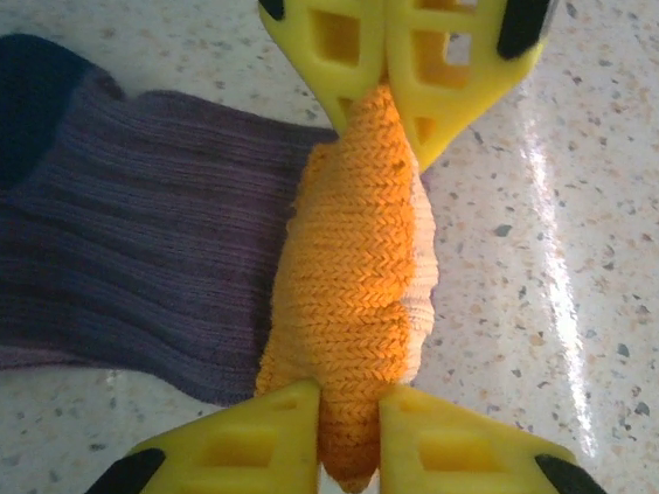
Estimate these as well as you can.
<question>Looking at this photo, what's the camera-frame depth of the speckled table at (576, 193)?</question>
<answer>13.2 centimeters</answer>
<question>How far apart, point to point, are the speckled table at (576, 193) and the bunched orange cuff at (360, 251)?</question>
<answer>8.4 centimeters</answer>
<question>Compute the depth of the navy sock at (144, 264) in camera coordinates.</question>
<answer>12.2 centimeters</answer>
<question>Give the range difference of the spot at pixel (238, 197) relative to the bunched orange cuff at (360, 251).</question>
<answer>3.9 centimeters</answer>
